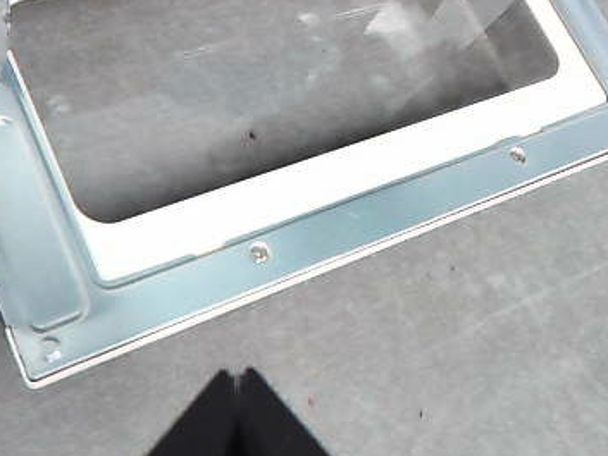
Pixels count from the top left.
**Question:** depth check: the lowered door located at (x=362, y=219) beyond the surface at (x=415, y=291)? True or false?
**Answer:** false

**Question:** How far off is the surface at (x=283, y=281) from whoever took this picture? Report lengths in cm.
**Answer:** About 27.2 centimeters from the camera.

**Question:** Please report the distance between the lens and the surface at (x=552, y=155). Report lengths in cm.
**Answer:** Its depth is about 33.4 centimeters.

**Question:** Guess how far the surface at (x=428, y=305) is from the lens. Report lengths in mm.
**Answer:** 336 millimeters, roughly.

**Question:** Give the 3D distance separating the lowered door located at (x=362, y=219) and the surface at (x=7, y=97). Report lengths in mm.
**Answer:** Around 133 millimeters.

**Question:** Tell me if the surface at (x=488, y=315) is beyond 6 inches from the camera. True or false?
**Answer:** true

